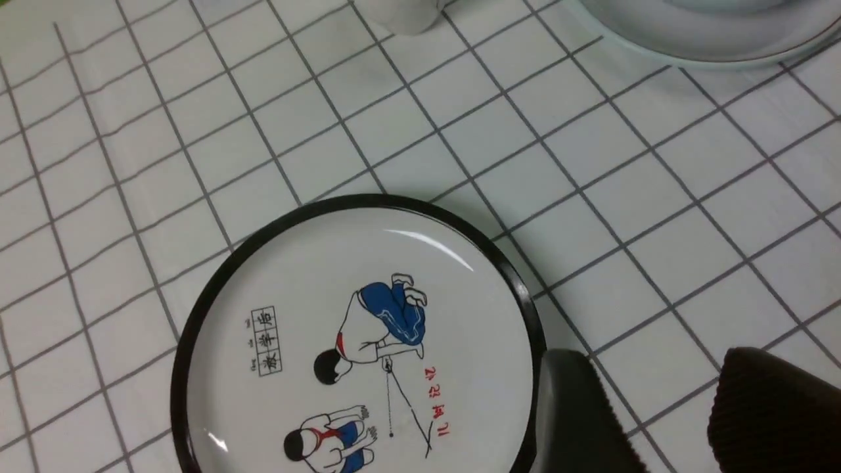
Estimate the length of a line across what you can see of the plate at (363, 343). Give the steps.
Real size ≈ 19.1 cm
Edges: (182, 333), (542, 333)
Size in the image = 542 − 182 = 360 px
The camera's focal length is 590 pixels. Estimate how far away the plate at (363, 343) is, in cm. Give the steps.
Distance from the camera = focal length × real size ÷ size in the image = 590 × 19.1 ÷ 360 = 31.3 cm
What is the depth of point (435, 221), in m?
0.32
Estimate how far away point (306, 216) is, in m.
0.34
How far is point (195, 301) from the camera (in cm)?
35.0
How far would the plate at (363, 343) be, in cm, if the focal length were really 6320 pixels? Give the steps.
Distance from the camera = focal length × real size ÷ size in the image = 6320 × 19.1 ÷ 360 = 335.3 cm
